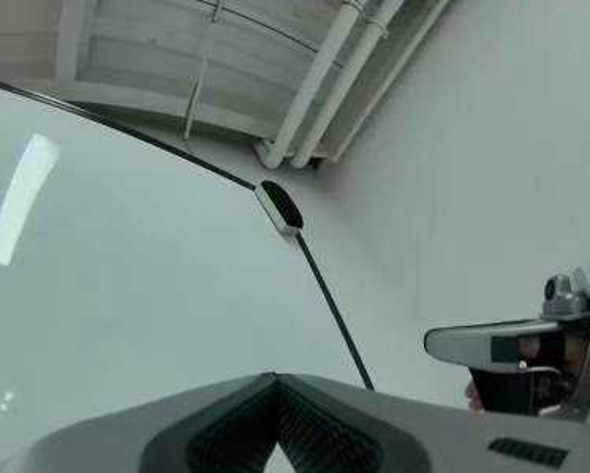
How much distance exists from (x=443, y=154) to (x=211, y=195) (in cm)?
126.5

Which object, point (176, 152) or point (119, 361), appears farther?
point (176, 152)

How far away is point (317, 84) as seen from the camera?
1160 mm

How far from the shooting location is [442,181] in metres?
1.144

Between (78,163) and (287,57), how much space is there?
1.565m

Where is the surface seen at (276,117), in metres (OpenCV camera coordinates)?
(-0.126, -0.854, 1.638)

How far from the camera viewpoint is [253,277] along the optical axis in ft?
0.957

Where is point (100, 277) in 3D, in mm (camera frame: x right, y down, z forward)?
(-154, 30, 152)

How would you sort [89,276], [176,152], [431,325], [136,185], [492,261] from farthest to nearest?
[431,325] → [492,261] → [176,152] → [136,185] → [89,276]

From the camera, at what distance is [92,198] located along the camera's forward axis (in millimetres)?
191

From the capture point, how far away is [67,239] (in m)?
0.148

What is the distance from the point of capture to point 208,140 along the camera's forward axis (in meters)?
1.396

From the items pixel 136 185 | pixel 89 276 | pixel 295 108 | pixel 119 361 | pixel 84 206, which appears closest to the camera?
pixel 119 361

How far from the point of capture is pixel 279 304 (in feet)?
0.958

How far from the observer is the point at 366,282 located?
3.693 ft

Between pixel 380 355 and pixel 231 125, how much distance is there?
1.423 meters

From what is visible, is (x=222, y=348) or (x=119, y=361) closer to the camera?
(x=119, y=361)

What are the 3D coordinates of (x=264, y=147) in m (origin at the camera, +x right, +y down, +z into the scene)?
(-0.186, -0.571, 1.491)

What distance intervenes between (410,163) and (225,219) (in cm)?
127.1

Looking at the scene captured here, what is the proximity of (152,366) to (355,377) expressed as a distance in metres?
0.267

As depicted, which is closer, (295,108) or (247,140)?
(295,108)

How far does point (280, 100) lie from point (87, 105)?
120.7cm

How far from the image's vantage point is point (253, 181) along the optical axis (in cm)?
128.0
